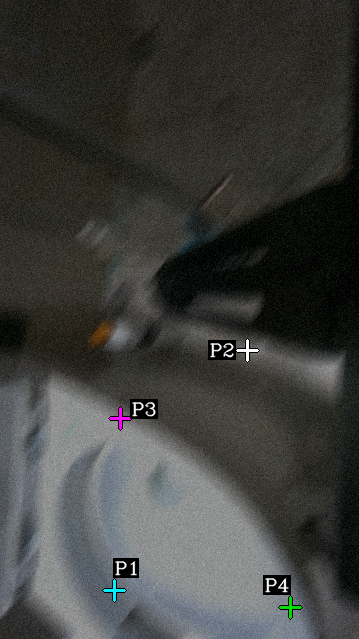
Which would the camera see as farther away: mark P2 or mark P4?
Mark P2.
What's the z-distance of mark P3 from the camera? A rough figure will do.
47 centimeters.
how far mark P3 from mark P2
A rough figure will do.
41 centimeters.
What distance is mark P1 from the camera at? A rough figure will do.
53 centimeters.
